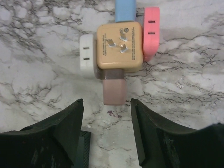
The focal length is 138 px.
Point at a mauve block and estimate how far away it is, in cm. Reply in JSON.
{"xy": [113, 89], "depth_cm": 16.5}
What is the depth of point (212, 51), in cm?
19.4
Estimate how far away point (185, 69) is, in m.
0.202
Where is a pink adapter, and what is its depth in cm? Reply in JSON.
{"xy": [151, 31], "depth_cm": 14.9}
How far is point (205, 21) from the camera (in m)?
0.197
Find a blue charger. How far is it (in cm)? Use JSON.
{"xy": [125, 8], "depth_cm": 16.7}
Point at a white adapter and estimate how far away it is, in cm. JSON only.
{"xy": [86, 52], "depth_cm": 16.1}
